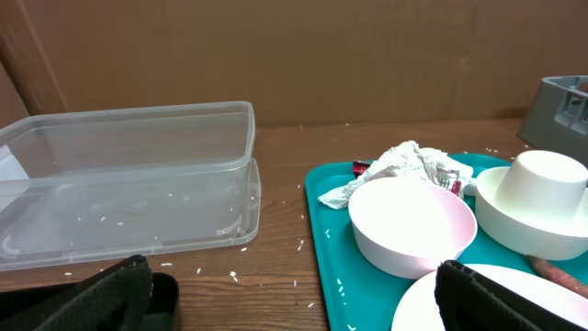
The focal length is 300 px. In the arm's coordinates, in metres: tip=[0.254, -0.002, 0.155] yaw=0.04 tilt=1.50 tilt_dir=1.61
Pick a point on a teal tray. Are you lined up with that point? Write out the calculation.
Teal tray: at (360, 306)
Going straight down, the gripper lands: below the image
Offset right in the image ≈ 0.055 m
Offset up in the image ≈ 0.099 m
Image right, in the arm's axes = (cos(yaw), sin(yaw)) = (cos(0.04), sin(0.04)) = (0.999, 0.040)
Image up, in the arm's axes = (-sin(yaw), cos(yaw)) = (-0.040, 0.999)
Move = offset right · image right + offset up · image up = 0.055 · (0.999, 0.040) + 0.099 · (-0.040, 0.999) = (0.051, 0.101) m
Goal = tip + move = (0.254, -0.002) + (0.051, 0.101) = (0.305, 0.099) m
Length of the move = √(0.051² + 0.101²) = 0.113 m
Lined up (within 0.02 m)? 0.113 ≥ 0.02, so no
